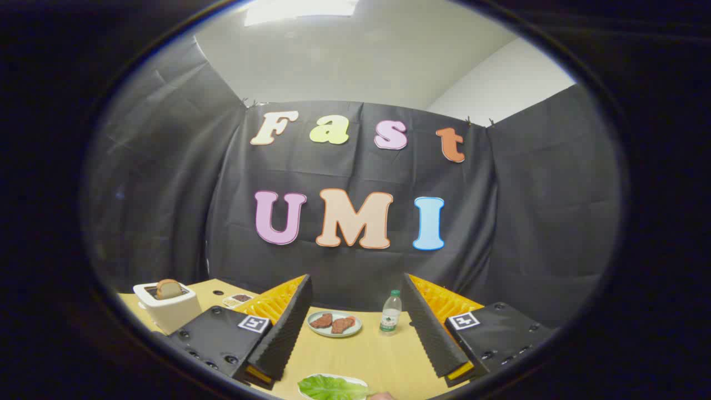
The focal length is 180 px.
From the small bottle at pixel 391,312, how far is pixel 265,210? around 0.769m
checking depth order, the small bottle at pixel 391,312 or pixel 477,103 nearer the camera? the small bottle at pixel 391,312
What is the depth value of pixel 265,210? around 0.837m
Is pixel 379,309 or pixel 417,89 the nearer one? pixel 379,309
